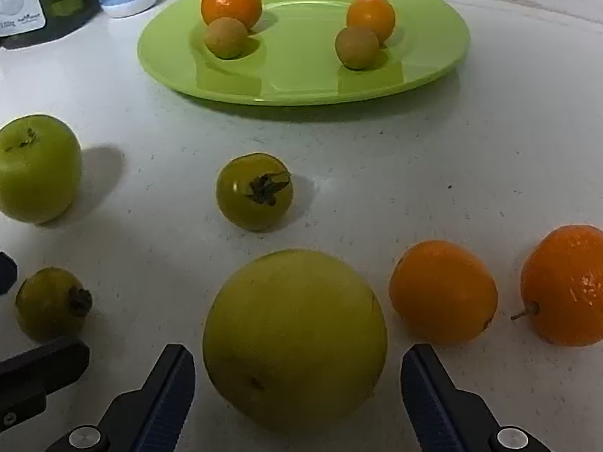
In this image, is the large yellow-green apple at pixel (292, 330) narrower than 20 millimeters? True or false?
False
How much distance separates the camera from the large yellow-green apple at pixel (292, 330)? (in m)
0.10 meters
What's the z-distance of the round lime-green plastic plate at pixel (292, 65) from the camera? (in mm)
251 millimeters
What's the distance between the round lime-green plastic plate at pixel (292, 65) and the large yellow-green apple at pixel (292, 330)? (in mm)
197 millimeters
